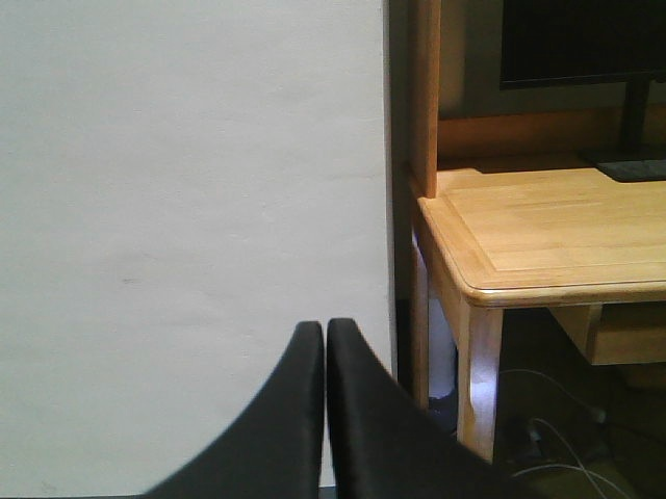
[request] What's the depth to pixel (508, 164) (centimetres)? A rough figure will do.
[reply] 95 cm.
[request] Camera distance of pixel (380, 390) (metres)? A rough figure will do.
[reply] 0.09 m.
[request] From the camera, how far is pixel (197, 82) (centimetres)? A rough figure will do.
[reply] 77 cm.
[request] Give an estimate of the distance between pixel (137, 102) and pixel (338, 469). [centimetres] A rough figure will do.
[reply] 77 cm.
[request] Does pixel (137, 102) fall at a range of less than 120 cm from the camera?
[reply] Yes.
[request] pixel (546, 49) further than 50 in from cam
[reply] No.
